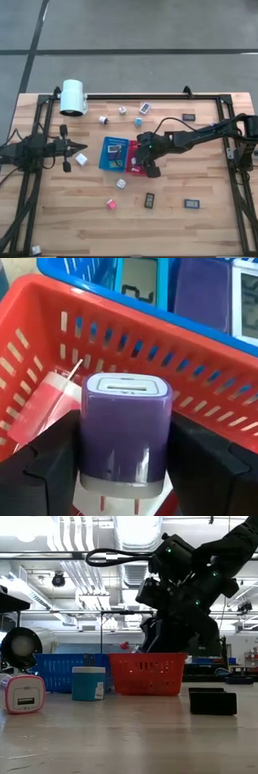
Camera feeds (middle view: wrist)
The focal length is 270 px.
depth of pixel column 205, row 477
Round it.
Answer:
0.07m
which is deeper pixel column 187, row 302 or the purple-topped wall charger @ column 125, row 430
Answer:
pixel column 187, row 302
Between the purple-topped wall charger @ column 125, row 430 and pixel column 153, row 440, what's the distance? Round it.
Answer:
0.01m
Q: distance between pixel column 205, row 477 and pixel column 187, row 302? Round it.
Answer:
0.12m
closer to camera: pixel column 31, row 321 or pixel column 153, row 440?
Answer:
pixel column 153, row 440
